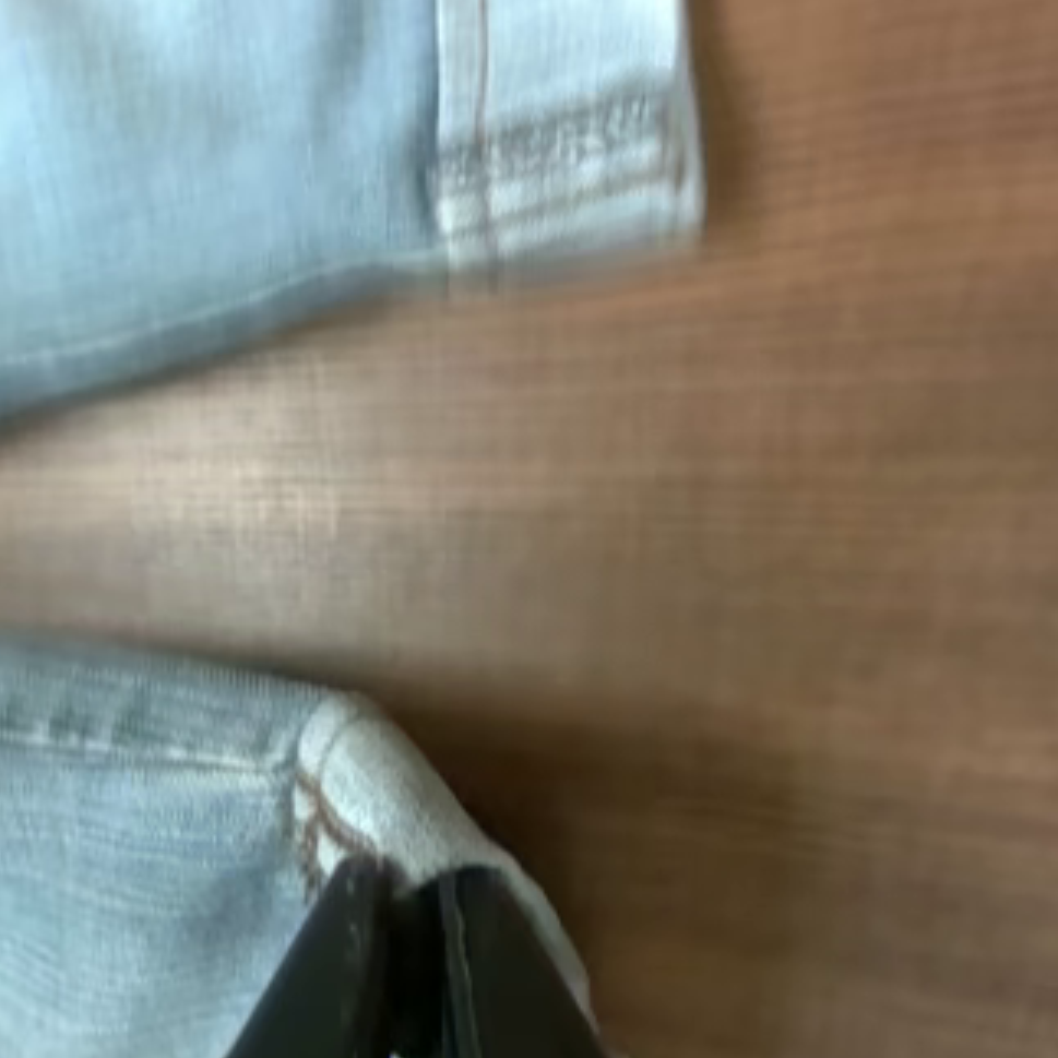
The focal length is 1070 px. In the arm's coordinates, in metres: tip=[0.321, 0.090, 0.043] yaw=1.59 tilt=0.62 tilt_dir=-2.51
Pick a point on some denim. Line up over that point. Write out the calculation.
Denim: pixel (34, 830)
Going straight down, the gripper lands at: (587, 803)
Gap right in the image ≈ -0.084 m
Gap up in the image ≈ -0.009 m
Image right, in the arm's axes = (cos(yaw), sin(yaw)) = (cos(1.59), sin(1.59)) = (-0.019, 1.000)
Image up, in the arm's axes = (-sin(yaw), cos(yaw)) = (-1.000, -0.019)
Move = gap right * image right + gap up * image up = -0.084 * (-0.019, 1.000) + (-0.009) * (-1.000, -0.019) = (0.011, -0.084) m
Target = tip + move = (0.321, 0.090) + (0.011, -0.084) = (0.332, 0.006) m
Length of the move = sqrt(0.011^2 + (-0.084)^2) = 0.085 m
Lined up before the move (within 0.02 m)? 0.085 >= 0.02, so no
